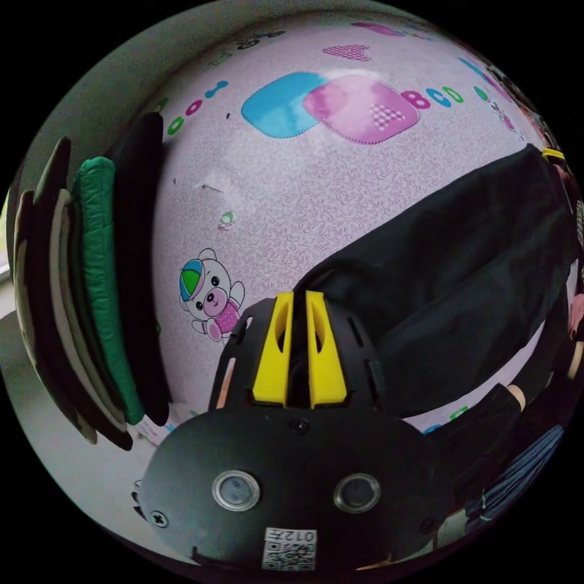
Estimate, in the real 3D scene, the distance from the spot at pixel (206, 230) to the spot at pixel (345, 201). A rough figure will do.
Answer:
roughly 147 mm
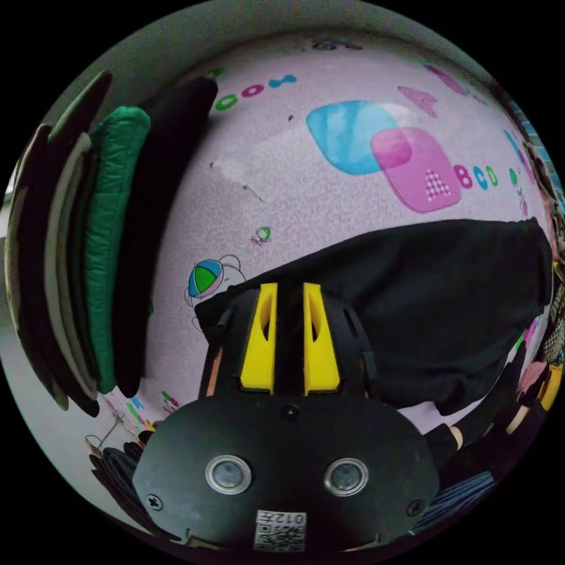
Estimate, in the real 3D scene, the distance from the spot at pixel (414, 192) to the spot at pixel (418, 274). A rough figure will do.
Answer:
roughly 86 mm
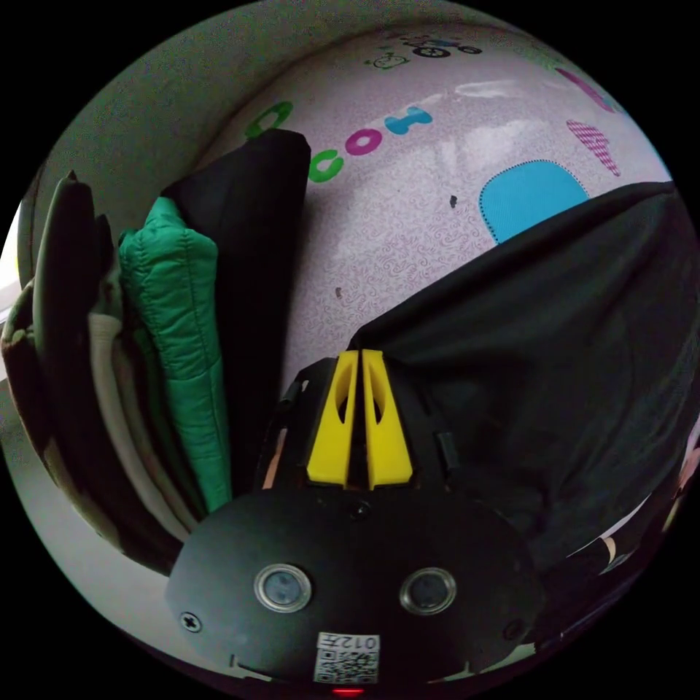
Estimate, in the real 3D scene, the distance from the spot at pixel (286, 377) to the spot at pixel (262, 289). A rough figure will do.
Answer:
roughly 91 mm
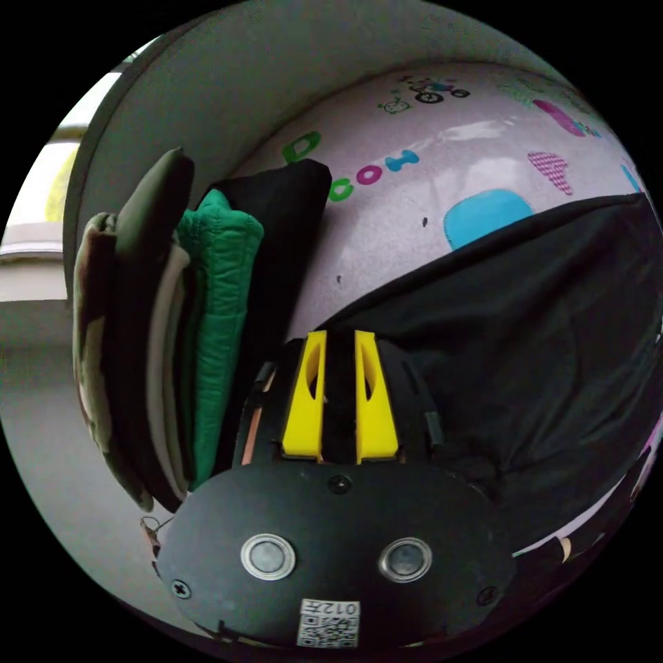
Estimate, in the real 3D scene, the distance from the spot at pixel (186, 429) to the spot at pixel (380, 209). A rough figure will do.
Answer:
roughly 335 mm
